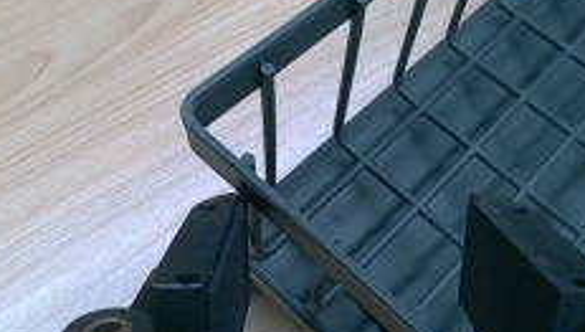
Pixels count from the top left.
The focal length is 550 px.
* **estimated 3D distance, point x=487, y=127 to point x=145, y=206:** 13 cm
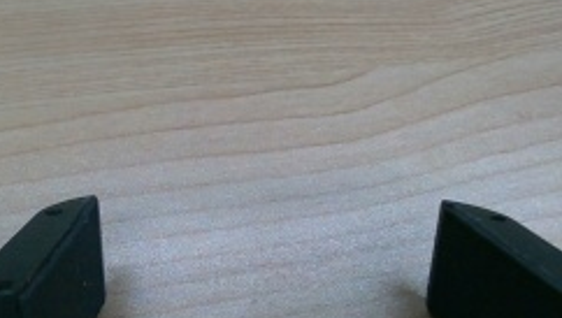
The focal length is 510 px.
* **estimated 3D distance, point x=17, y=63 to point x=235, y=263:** 8 cm
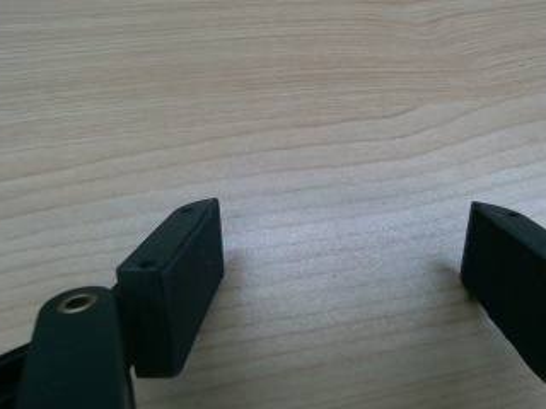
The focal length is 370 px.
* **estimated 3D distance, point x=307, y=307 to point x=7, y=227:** 10 cm
